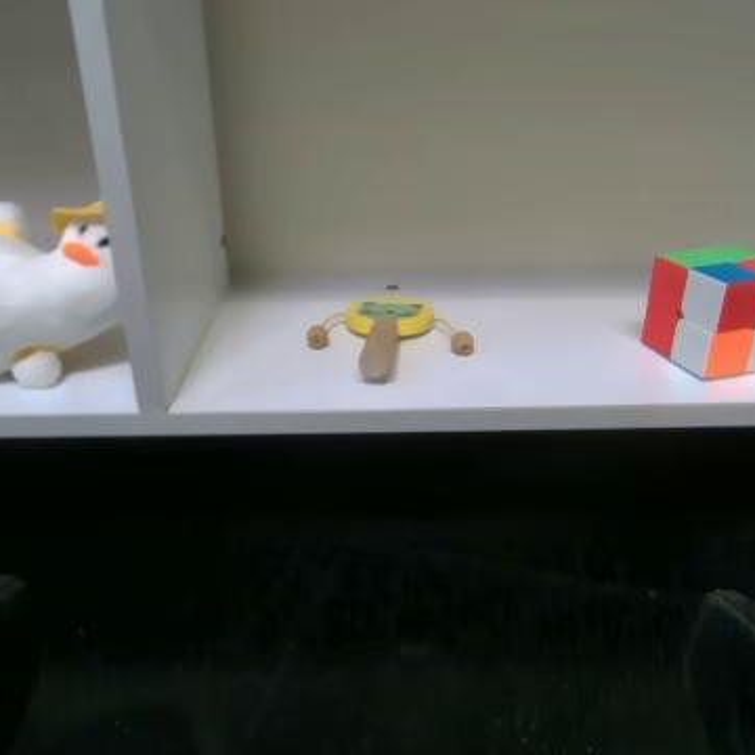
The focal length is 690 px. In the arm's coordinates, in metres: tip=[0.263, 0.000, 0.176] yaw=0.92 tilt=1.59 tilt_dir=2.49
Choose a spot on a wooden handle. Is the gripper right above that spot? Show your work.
Wooden handle: pixel (378, 357)
Spot straight below the gripper: below the picture
Gap right in the picture ≈ 0.000 m
Gap up in the picture ≈ 0.234 m
Picture right, in the arm's axes = (cos(yaw), sin(yaw)) = (cos(0.92), sin(0.92)) = (0.606, 0.796)
Picture up, in the arm's axes = (-sin(yaw), cos(yaw)) = (-0.796, 0.606)
Move = gap right × picture right + gap up × picture up = 0.000 × (0.606, 0.796) + 0.234 × (-0.796, 0.606) = (-0.186, 0.142) m
Target = tip + move = (0.263, 0.000) + (-0.186, 0.142) = (0.077, 0.142) m
Length of the move = √((-0.186)² + 0.142²) = 0.234 m
Lined up (within 0.02 m)? 0.234 ≥ 0.02, so no
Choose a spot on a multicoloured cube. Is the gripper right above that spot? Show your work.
Multicoloured cube: pixel (728, 294)
Spot straight below the gripper: below the picture
Gap right in the picture ≈ 0.156 m
Gap up in the picture ≈ 0.214 m
Picture right, in the arm's axes = (cos(yaw), sin(yaw)) = (cos(0.92), sin(0.92)) = (0.606, 0.796)
Picture up, in the arm's axes = (-sin(yaw), cos(yaw)) = (-0.796, 0.606)
Move = gap right × picture right + gap up × picture up = 0.156 × (0.606, 0.796) + 0.214 × (-0.796, 0.606) = (-0.076, 0.254) m
Target = tip + move = (0.263, 0.000) + (-0.076, 0.254) = (0.187, 0.254) m
Length of the move = √((-0.076)² + 0.254²) = 0.265 m
Lined up (within 0.02 m)? 0.265 ≥ 0.02, so no
